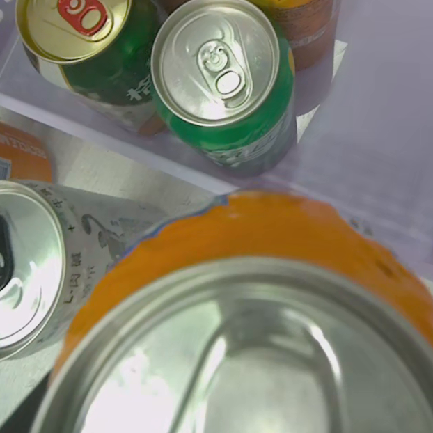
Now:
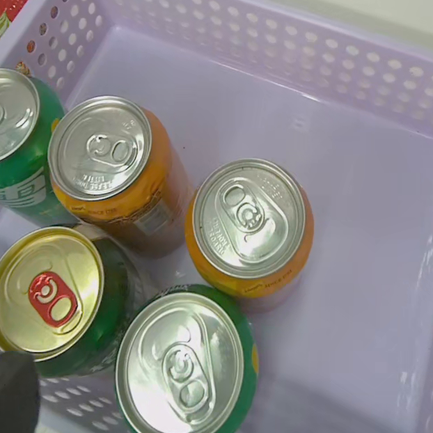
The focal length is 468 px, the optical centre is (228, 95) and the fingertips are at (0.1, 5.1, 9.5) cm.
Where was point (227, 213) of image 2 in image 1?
out of view
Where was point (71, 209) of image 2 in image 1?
out of view
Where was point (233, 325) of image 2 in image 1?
[267, 23]
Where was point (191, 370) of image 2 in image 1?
[226, 62]
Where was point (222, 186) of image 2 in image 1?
out of view
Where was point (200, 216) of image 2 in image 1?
out of view
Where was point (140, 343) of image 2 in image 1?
[173, 43]
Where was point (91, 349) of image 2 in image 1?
[125, 61]
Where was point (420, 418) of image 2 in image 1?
out of view
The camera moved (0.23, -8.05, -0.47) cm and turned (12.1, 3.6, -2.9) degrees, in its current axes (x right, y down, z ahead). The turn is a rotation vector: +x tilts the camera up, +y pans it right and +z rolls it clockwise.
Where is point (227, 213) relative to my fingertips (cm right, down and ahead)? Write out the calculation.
Match in image 1: out of view, so can't triangulate
Depth by eye ≈ 22.6 cm
Right of the camera ≈ -0.1 cm
Down from the camera ≈ 5.3 cm
From the fingertips = (right, down, depth) - fingertips = (-0.1, 5.3, 22.6) - (0.1, 5.1, 9.5) = (-0.2, 0.2, 13.1) cm
Is that point where the fingertips would close? no
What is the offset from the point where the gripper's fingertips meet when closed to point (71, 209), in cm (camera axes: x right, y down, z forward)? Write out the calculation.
Match in image 1: out of view, so can't triangulate
Depth by eye ≈ 24.3 cm
Right of the camera ≈ -8.2 cm
Down from the camera ≈ 5.6 cm
From the fingertips = (right, down, depth) - fingertips = (-8.2, 5.6, 24.3) - (0.1, 5.1, 9.5) = (-8.3, 0.5, 14.8) cm
Is that point where the fingertips would close? no
